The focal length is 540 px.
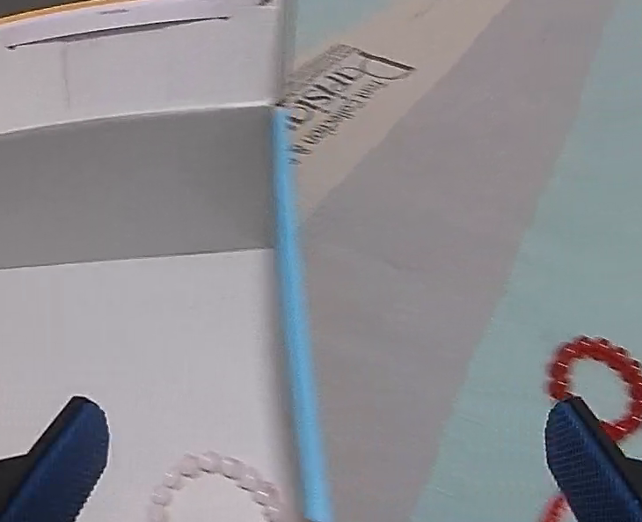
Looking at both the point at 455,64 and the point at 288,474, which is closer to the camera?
the point at 288,474

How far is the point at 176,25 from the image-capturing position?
485 mm

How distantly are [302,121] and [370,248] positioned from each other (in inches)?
6.65

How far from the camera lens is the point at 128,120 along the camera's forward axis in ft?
0.970

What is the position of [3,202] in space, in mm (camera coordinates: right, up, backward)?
(-219, 39, -327)

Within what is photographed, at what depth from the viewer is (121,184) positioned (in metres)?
0.329

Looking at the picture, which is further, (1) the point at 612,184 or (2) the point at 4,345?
(1) the point at 612,184

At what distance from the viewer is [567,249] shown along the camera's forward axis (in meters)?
0.384

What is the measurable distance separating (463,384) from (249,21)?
388mm

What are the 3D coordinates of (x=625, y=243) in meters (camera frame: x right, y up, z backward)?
(0.245, 0.014, -0.388)

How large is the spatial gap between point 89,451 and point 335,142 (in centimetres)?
40.2

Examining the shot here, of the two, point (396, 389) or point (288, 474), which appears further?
point (396, 389)

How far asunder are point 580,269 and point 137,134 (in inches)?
12.55

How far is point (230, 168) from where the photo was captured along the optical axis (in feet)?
1.079

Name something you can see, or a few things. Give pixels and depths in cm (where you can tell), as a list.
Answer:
- white open box (72, 183): 32.3 cm
- pink bead bracelet (222, 488)
- red bead bracelet (598, 376)

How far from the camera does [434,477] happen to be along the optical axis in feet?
0.912

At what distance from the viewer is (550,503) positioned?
0.262 meters

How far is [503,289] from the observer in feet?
1.180
